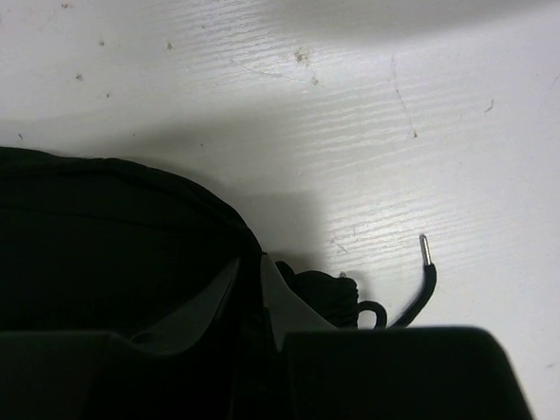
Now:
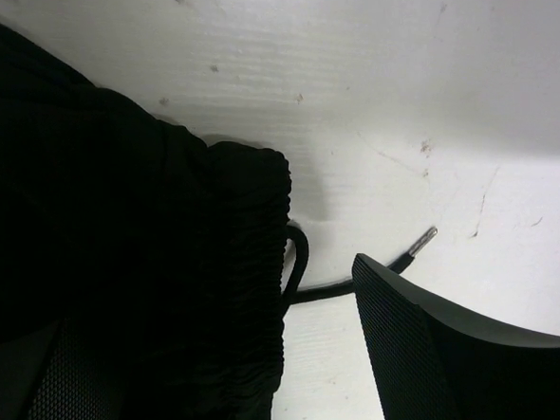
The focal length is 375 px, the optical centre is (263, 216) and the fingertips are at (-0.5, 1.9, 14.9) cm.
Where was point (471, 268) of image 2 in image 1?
[437, 178]
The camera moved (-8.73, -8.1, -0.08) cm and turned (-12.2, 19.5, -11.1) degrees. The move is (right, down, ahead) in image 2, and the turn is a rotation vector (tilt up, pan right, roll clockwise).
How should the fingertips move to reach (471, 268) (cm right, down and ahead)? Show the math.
Match in image 1: (437, 178)
Lens distortion: small
Corrected for the turn = (437, 178) rotated by (12.2, -19.5, 11.1) degrees = (313, 123)
Disparity in x = 313 - 471 = -158 px
Pixels from centre = 313 - 263 = 50 px
Depth = (focal length * move right - pixels from centre * move ahead) / disparity = (375 * (-8.73) - 50 * (-0.08)) / (-158) = (-3273.75 - (-4)) / (-158) = -3269.75 / (-158) = 20.7 cm
Right of the camera = (x - centre x) * depth / focal length = (471 - 263) * 20.7 / 375 = 11.5 cm
Down from the camera = (y - centre y) * depth / focal length = (268 - 216) * 20.7 / 375 = 2.9 cm
From the fingertips = (right, down, depth) - fingertips = (11.5, 2.9, 20.7) - (-0.5, 1.9, 14.9) = (12.0, 1.0, 5.8) cm
Between the fingers? no
